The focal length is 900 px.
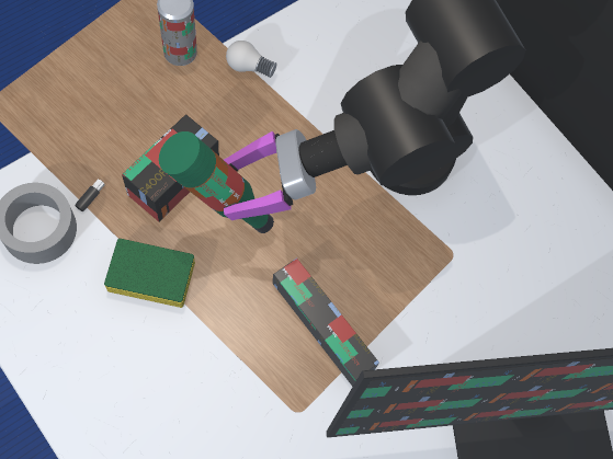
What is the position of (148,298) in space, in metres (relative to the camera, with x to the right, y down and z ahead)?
(-0.225, 0.098, 1.284)

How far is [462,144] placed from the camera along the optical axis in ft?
4.230

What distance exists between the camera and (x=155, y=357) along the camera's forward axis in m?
1.268

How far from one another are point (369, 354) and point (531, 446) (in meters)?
0.261

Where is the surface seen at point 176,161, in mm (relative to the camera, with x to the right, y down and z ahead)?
(-162, -85, 1125)

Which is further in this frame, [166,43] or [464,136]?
[166,43]

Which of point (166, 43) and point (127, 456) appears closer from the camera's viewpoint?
point (127, 456)

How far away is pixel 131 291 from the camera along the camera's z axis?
1.273m

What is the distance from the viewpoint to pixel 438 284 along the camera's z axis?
4.389 feet

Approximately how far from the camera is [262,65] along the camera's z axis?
55.66 inches

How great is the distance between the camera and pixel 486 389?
950 millimetres

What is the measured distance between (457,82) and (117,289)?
553 mm

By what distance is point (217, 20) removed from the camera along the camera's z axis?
241.6cm

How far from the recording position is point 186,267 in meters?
1.284

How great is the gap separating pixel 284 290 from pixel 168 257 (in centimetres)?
17.2

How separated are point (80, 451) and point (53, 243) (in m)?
0.290
